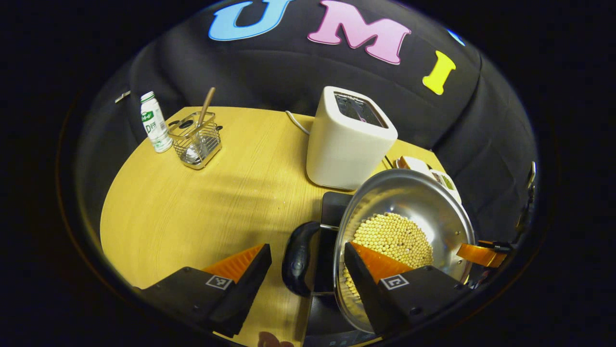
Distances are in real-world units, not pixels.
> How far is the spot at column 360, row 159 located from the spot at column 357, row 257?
17.8 centimeters.
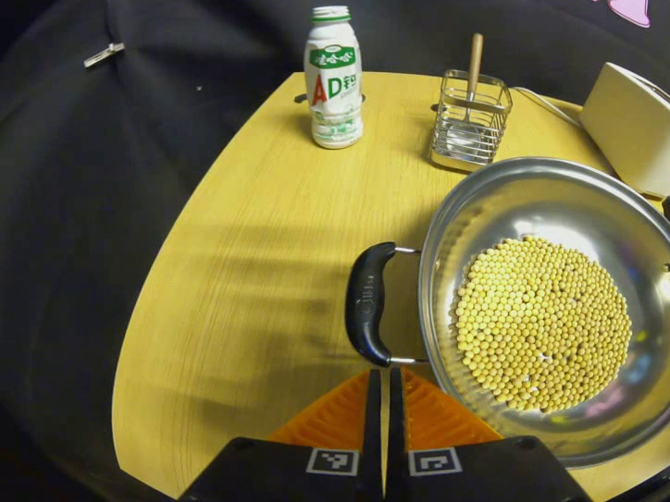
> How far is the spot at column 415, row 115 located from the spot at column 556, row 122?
27.8 centimeters.
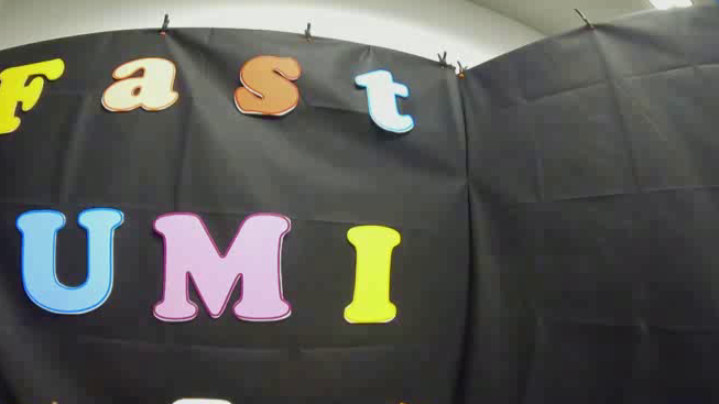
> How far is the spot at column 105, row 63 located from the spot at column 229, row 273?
90.2 centimeters.
